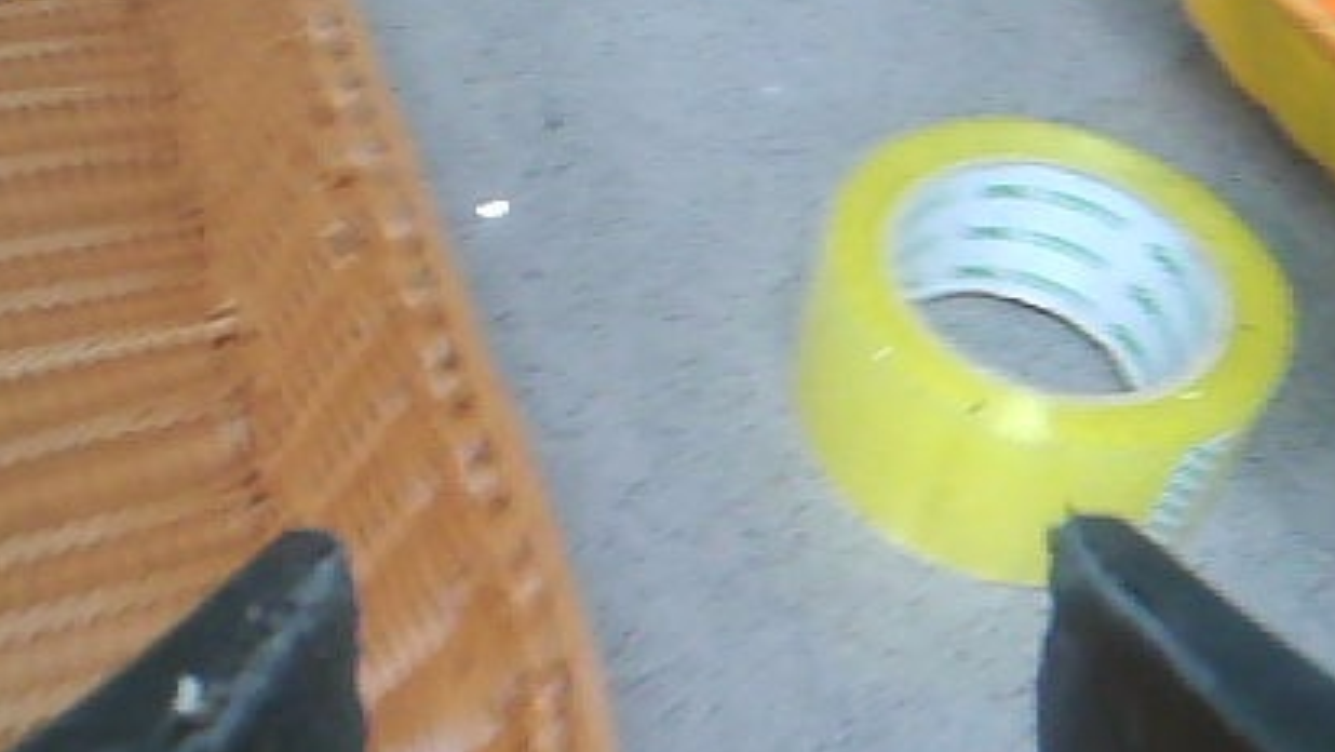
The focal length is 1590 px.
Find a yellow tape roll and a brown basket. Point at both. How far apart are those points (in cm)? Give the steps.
Yellow tape roll: at (960, 458), depth: about 34.9 cm
Brown basket: at (59, 286), depth: about 36.3 cm
Gap in the image plane: about 20.5 cm
Depth gap = 36.3 - 34.9 = 1.4 cm
Straight-line distance = sqrt(gap in the image plane^2 + depth gap^2) = sqrt(20.5^2 + 1.4^2) = 20.5 cm
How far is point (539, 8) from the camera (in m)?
0.490
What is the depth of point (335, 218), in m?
0.333
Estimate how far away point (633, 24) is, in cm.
49.3
